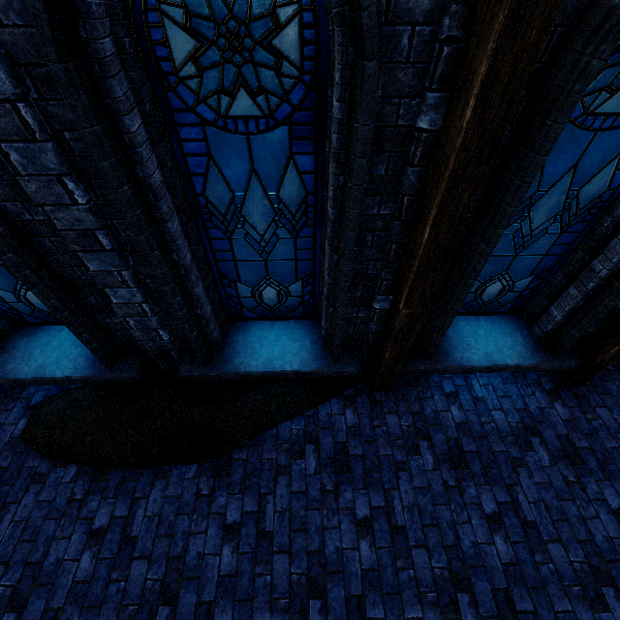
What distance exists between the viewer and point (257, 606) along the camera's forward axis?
3092mm

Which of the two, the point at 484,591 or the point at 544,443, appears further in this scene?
the point at 544,443

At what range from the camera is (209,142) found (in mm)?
2637

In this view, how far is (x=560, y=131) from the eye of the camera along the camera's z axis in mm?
2014

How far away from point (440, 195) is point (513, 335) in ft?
10.5

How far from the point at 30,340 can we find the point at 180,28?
4.42 metres

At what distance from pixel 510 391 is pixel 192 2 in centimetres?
553

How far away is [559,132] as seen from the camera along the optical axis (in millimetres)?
2018

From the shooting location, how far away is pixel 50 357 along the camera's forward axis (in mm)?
4188

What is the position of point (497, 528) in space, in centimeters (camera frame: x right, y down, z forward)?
(212, 247, 351)

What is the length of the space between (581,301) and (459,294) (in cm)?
173

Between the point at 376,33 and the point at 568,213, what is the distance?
2950 millimetres

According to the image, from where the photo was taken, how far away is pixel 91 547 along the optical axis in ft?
11.1

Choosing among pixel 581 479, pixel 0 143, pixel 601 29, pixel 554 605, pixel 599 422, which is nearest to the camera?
pixel 601 29

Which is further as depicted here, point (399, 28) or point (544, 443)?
point (544, 443)

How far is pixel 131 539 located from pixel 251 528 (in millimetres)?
1324

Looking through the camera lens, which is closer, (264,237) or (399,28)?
(399,28)

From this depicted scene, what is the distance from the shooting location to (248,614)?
306 cm

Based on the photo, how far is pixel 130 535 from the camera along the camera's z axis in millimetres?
3463

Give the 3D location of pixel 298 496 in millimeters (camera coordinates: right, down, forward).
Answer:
(-133, 2230, 3707)

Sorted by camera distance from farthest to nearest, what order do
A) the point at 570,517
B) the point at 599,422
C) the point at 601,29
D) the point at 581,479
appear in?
the point at 599,422
the point at 581,479
the point at 570,517
the point at 601,29

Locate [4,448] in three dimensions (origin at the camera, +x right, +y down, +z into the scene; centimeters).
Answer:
(-399, 180, 405)

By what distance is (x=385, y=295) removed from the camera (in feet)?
11.5
